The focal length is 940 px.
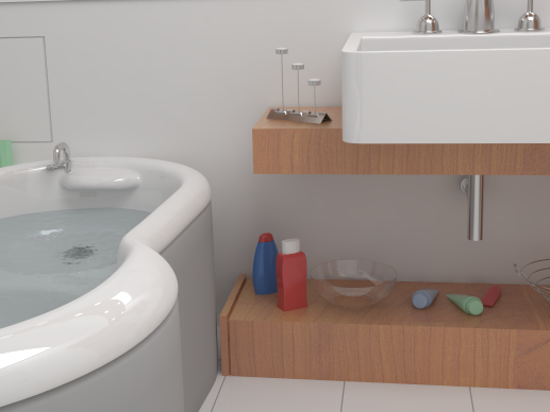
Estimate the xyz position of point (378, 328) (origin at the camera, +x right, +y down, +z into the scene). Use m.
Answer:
(0.28, 0.33, 2.58)

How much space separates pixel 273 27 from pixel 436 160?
0.66 metres

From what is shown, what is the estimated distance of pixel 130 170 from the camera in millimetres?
2791

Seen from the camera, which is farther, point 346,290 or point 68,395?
point 346,290

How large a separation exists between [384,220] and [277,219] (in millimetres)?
325

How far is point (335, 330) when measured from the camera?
2.60 metres

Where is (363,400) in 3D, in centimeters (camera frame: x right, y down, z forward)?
(23, 51, 252)

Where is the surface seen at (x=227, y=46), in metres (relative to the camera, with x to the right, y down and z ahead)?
(-0.14, -0.48, 2.79)

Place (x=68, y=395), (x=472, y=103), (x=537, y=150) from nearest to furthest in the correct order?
(x=68, y=395)
(x=472, y=103)
(x=537, y=150)

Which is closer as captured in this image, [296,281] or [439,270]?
[296,281]

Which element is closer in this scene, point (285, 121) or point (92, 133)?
point (285, 121)

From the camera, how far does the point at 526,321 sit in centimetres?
259

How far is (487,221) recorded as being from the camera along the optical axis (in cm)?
283

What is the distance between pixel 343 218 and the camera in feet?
9.46

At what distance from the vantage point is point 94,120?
2899 mm

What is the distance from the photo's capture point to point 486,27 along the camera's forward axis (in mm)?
2574

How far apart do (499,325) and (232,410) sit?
743 millimetres

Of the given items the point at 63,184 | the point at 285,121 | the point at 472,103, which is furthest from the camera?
the point at 63,184

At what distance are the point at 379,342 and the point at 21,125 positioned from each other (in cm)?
129

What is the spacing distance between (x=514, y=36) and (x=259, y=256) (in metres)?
0.94

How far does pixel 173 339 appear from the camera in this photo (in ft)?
5.23

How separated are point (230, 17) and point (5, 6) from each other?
702 mm

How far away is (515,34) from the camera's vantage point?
2.55 metres
